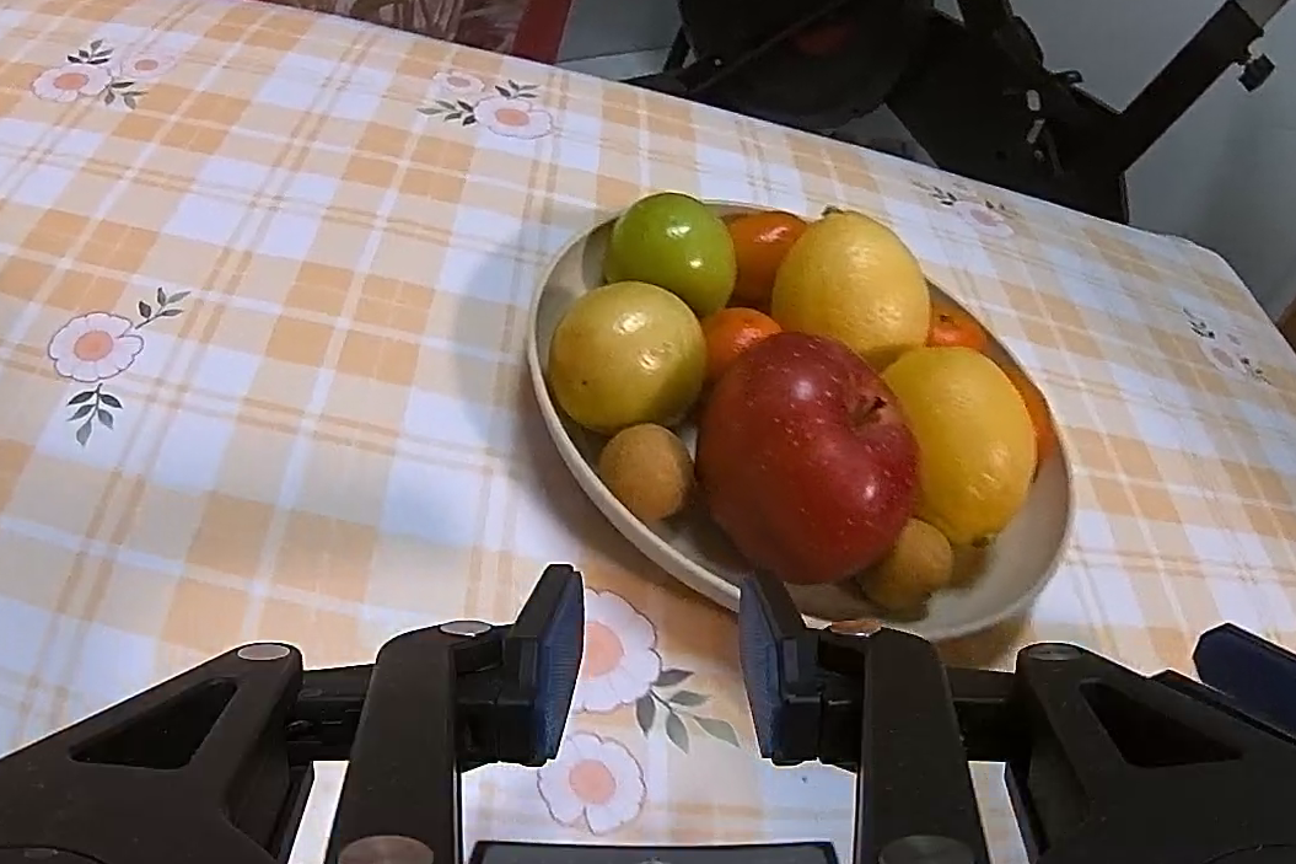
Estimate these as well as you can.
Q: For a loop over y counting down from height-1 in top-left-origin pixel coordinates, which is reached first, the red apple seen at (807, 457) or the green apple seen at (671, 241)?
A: the red apple
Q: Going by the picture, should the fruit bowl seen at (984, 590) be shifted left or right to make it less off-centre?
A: left
